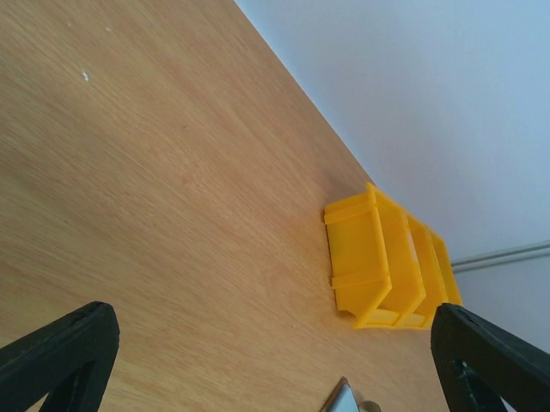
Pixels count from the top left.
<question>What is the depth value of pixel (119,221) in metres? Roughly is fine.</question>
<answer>0.24</answer>
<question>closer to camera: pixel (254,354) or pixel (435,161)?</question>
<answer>pixel (254,354)</answer>
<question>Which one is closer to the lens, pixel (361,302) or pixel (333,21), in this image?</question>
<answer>pixel (361,302)</answer>
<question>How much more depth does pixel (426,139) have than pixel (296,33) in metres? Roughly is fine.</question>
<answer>0.11</answer>
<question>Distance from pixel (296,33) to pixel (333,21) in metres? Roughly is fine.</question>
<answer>0.06</answer>
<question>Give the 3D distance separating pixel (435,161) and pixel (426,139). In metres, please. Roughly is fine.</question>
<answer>0.07</answer>
